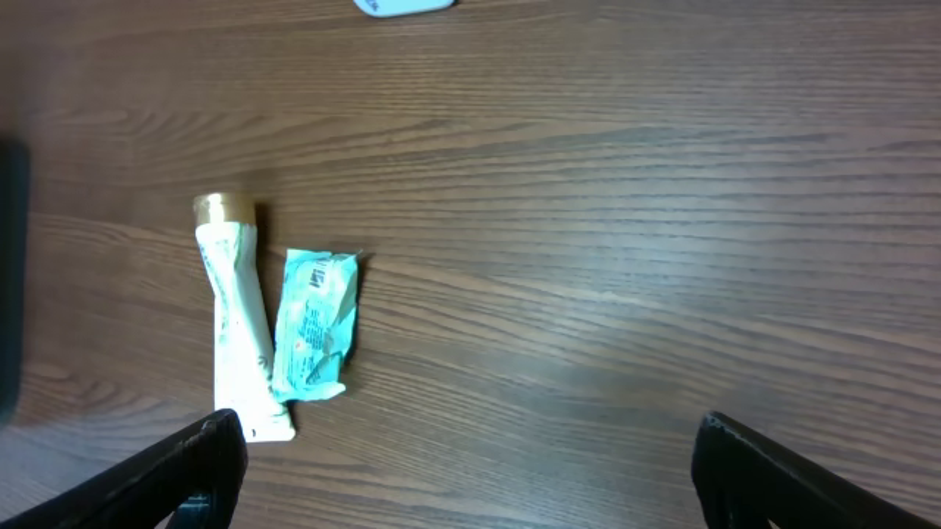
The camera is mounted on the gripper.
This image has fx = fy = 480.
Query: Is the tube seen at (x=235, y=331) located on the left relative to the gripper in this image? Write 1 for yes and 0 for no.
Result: 1
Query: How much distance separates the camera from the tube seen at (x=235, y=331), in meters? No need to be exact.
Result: 0.39 m
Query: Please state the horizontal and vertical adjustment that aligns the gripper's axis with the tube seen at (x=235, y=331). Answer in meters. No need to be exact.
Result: left: 0.19 m and down: 0.14 m
